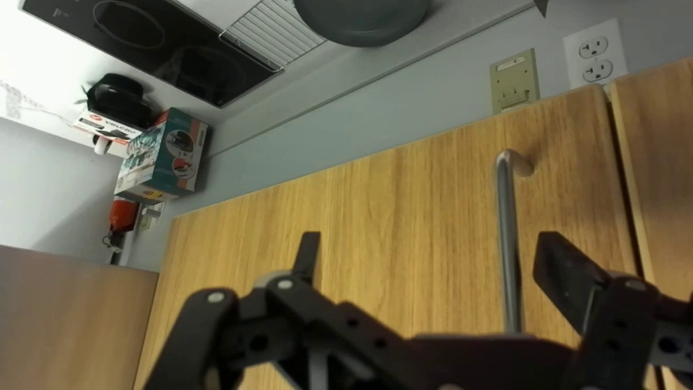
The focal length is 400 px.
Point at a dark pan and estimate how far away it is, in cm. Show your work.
Pixel: (363, 18)
Opposite edges: (306, 23), (420, 23)
Span in pixels = 420 - 306 = 114 px
Real span ~ 22.7 cm
Depth = focal length * real span / span in pixels = 400 * 22.7 / 114 = 79.6 cm
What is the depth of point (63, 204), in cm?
146.8
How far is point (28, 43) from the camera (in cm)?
98.8
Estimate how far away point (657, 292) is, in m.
0.11
